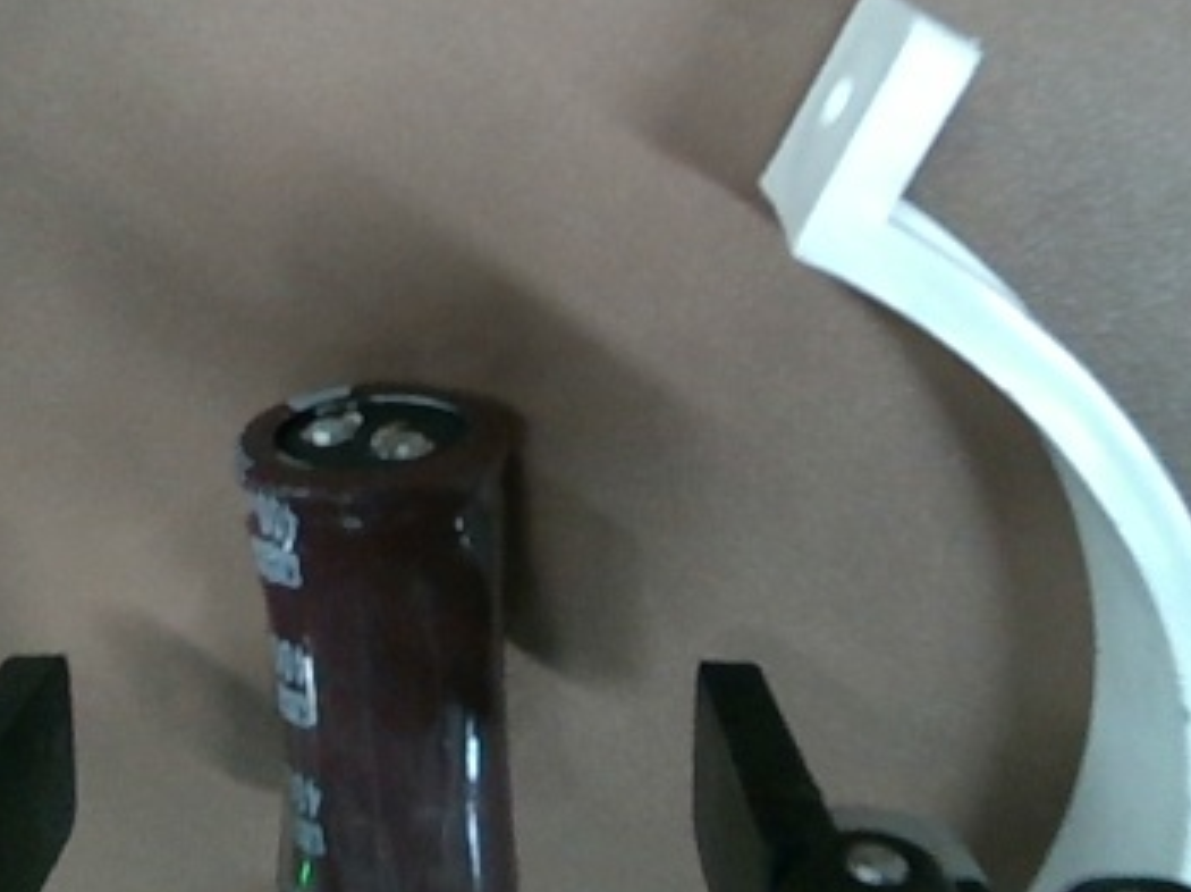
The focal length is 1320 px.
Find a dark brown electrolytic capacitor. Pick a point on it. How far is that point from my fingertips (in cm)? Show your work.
Where the fingertips would meet: pixel (380, 755), depth ≈ 16.4 cm
Dark brown electrolytic capacitor: pixel (372, 481), depth ≈ 13.5 cm
Forward = object depth − fingertip depth = 13.5 − 16.4 = -2.9 cm
Right of the fingertips ≈ 0.1 cm
Down from the fingertips ≈ -3.9 cm
Total distance = √(forward² + right² + down²) = √((-2.9)² + 0.1² + (-3.9)²) = 4.9 cm
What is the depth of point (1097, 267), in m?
0.151
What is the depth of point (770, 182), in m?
0.148
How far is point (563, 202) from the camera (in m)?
0.153
